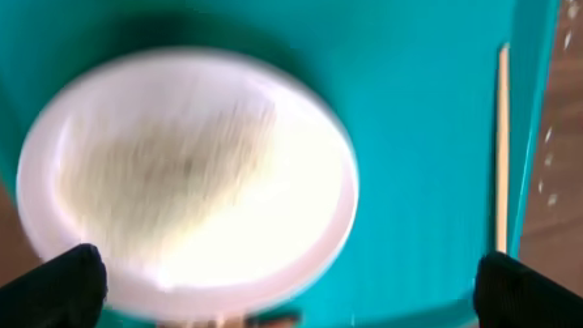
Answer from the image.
**Question:** distance left right from fingers to the white plate at (186, 182) in centimetres?
**Answer:** 6.2 cm left

